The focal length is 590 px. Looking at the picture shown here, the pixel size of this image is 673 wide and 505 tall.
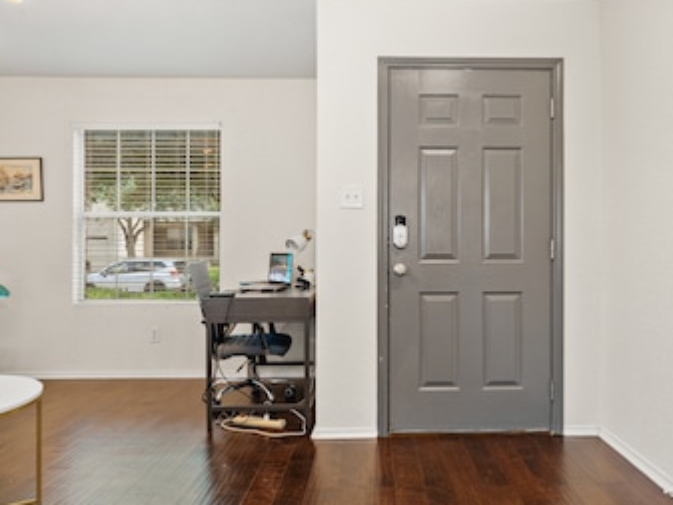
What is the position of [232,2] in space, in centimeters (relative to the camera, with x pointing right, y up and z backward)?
(-59, 146, -346)

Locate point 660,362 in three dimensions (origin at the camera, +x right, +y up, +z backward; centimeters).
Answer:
(146, -49, -249)

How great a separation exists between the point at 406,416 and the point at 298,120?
109 inches

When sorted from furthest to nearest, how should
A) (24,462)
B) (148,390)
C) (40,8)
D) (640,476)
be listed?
(148,390)
(40,8)
(24,462)
(640,476)

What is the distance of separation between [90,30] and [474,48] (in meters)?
2.52

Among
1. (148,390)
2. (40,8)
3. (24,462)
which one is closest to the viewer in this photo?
(24,462)

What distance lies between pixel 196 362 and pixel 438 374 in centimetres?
253

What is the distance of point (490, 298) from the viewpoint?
3.24 m

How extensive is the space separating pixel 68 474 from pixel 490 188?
2.54 meters

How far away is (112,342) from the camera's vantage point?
5.13 metres

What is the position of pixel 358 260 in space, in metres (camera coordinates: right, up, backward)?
(0.14, -0.04, -3.27)

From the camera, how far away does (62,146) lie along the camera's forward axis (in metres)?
5.18

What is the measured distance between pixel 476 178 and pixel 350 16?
45.3 inches

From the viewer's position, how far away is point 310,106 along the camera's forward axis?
501 cm

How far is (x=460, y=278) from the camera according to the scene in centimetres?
325

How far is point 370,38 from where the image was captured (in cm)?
325

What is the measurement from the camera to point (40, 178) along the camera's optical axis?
5.20m

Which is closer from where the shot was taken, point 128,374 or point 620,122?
point 620,122

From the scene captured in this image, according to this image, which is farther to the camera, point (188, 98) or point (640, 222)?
point (188, 98)

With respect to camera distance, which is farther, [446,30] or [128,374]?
[128,374]

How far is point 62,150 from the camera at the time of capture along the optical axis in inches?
204

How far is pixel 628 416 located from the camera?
2.83 metres

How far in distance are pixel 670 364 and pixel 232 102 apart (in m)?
3.94
